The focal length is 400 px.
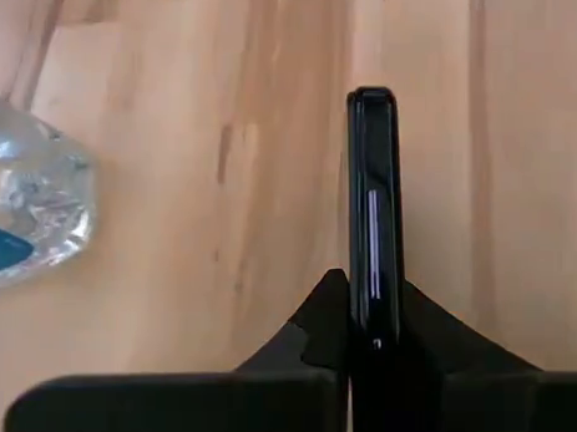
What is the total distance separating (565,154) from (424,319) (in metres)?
0.112

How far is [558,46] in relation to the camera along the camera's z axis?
0.153m

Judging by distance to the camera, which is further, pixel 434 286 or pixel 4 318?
pixel 4 318

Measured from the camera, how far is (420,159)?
15.8 centimetres

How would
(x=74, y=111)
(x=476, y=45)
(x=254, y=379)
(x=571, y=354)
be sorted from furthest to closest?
1. (x=74, y=111)
2. (x=476, y=45)
3. (x=571, y=354)
4. (x=254, y=379)

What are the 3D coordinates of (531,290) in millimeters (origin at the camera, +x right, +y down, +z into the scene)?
(85, 26, 133)

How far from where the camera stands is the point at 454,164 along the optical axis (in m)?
0.153

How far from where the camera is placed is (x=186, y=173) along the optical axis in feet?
0.628

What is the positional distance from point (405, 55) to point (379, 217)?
12.5 centimetres

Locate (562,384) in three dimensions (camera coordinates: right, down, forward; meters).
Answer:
(0.023, 0.014, 0.032)

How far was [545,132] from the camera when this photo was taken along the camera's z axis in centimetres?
14.6

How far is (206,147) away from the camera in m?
0.192

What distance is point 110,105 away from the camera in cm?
21.8

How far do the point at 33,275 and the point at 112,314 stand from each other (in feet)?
0.160

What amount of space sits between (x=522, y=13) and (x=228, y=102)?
0.135 metres

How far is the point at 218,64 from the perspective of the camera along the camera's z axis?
20.4 cm

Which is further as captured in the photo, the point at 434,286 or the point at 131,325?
the point at 131,325

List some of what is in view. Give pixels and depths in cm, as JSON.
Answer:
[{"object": "black phone", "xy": [374, 217], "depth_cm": 7.6}]
